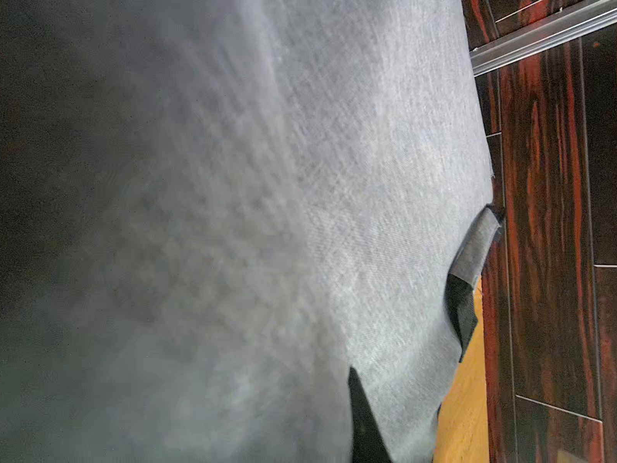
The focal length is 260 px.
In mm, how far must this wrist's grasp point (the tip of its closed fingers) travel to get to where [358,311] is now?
32

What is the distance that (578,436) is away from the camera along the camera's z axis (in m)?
0.399

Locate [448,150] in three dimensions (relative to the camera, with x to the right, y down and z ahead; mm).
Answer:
(107, -58, 193)

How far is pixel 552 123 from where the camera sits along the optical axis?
1.347 ft

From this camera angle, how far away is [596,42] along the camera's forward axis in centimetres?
37.0

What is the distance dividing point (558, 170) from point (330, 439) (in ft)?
1.801

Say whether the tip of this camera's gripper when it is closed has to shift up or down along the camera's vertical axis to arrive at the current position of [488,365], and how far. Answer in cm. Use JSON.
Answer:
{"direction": "down", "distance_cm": 19.5}

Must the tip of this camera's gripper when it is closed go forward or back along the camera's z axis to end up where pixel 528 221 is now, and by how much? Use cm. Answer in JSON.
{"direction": "forward", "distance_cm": 34.2}

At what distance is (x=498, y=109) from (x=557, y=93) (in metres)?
0.081

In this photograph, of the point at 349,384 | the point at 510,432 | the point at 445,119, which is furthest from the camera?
the point at 510,432

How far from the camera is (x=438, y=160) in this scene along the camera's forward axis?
0.178 metres

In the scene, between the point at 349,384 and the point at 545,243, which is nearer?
the point at 349,384

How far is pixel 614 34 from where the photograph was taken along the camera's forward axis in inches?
14.06

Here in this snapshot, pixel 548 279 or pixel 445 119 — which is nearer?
pixel 445 119

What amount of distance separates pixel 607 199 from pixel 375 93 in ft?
1.625

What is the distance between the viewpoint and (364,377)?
0.378 ft

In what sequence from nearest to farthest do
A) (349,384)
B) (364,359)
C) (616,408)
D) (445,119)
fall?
(349,384) → (364,359) → (445,119) → (616,408)

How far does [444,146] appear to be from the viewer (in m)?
0.186

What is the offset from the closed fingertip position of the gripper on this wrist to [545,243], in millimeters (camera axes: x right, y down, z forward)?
(398, -31, 326)

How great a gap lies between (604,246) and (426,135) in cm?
43.8

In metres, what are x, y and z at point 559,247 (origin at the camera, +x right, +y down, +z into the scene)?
(0.415, 0.025, 0.409)

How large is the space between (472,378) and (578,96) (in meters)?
0.456

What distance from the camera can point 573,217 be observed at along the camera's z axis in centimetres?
39.6

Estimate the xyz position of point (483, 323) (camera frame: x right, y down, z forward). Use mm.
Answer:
(344, 168, 493)

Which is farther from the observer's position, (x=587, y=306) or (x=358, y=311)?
(x=587, y=306)

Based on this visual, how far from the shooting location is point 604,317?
0.373 m

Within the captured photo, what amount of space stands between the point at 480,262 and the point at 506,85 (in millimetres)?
412
